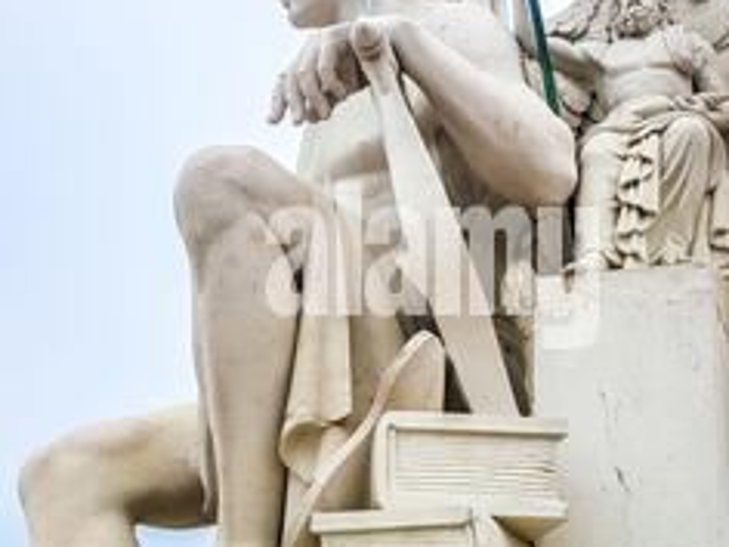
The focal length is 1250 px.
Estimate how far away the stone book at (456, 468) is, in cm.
234.4
